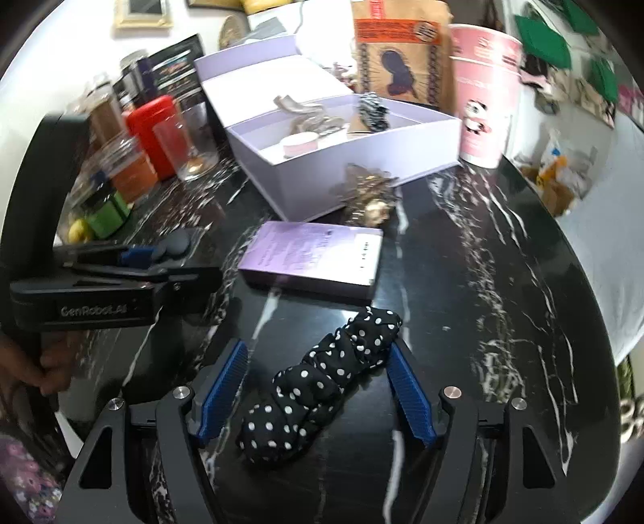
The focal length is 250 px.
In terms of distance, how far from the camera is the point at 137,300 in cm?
8.9

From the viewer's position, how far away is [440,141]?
0.211 m

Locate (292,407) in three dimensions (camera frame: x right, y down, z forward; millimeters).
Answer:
(-10, 54, 92)

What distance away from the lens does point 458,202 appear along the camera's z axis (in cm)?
19.6

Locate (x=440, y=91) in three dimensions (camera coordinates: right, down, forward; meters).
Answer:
(0.176, -0.263, 0.249)

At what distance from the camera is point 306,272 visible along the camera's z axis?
14.9 centimetres

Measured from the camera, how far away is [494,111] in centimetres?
17.3

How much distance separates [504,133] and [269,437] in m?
0.348

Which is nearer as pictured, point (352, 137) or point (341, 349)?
point (341, 349)

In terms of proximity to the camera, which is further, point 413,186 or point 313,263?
point 413,186

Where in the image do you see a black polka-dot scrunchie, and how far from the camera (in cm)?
(317, 382), 9.8 cm

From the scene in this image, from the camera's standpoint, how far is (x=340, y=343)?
109mm

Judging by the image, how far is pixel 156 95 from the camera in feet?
0.926

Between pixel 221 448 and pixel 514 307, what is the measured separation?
0.635 feet

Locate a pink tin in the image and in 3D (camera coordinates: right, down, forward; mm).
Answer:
[300,143], at (-21, -162, 276)

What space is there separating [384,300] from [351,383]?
0.054 meters

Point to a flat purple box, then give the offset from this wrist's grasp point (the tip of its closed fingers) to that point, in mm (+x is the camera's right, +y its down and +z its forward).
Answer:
(314,258), offset (-3, -47, 26)

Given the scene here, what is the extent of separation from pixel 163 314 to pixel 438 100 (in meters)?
0.422

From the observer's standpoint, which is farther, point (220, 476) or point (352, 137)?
point (352, 137)

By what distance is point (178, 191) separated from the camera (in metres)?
0.318
